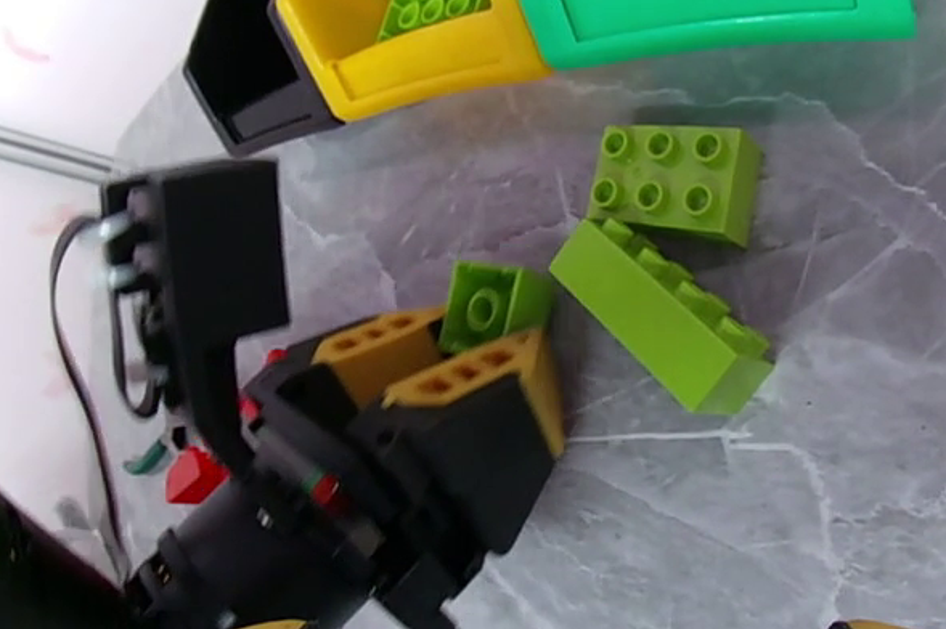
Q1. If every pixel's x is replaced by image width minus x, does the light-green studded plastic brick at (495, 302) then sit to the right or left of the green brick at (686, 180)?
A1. right

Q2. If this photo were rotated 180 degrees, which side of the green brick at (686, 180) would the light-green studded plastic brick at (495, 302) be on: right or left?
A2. right

